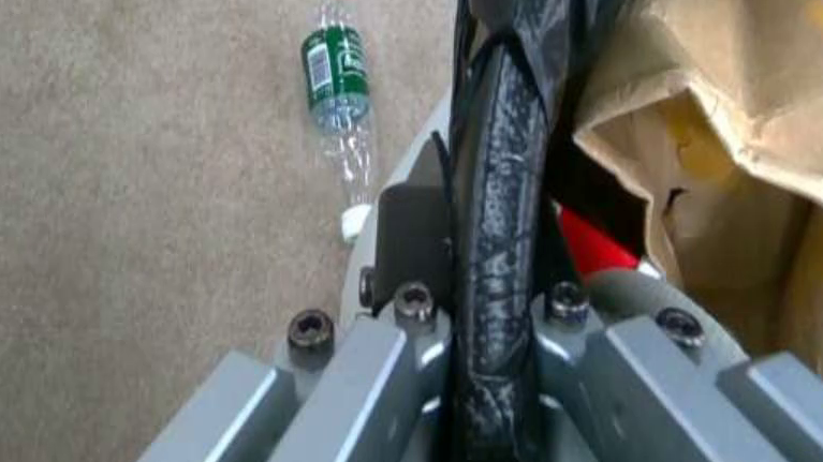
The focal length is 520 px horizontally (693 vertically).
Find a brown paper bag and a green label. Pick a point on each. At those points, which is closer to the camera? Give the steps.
Brown paper bag: at (743, 98), depth: about 12.7 cm
Green label: at (332, 51), depth: about 48.9 cm
Comparison: 12.7 < 48.9
Answer: brown paper bag
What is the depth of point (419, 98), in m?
0.594
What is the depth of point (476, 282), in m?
0.087
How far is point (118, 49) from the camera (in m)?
0.465
